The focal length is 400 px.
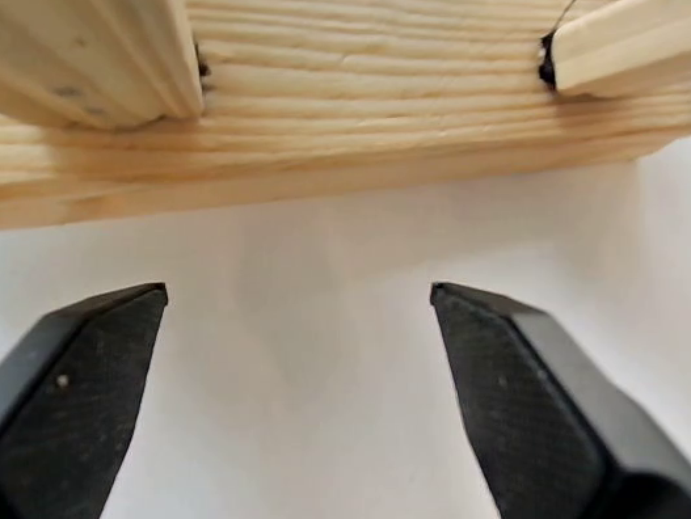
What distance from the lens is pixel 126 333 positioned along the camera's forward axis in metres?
0.078

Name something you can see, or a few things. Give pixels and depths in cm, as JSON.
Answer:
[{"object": "seat board", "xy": [362, 88], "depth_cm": 10.4}]

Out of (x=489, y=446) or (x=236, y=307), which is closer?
(x=489, y=446)

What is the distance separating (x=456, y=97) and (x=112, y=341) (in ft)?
0.342

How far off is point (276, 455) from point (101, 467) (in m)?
0.051

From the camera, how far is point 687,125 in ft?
0.471

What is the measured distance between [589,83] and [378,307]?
0.086 metres

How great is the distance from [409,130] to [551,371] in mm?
69

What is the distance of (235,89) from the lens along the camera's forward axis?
93mm

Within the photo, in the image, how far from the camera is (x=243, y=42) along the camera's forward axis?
95mm

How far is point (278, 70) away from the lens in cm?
9.7

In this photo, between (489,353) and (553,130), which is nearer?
(489,353)

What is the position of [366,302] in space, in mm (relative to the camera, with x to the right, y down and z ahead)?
(6, 14, 127)

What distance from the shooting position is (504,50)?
121 millimetres

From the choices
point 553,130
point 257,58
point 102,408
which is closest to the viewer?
point 102,408

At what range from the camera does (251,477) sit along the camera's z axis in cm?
10.5

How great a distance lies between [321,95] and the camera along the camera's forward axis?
0.327 ft

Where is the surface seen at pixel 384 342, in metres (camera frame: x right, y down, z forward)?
(0.012, 0.026, 0.124)
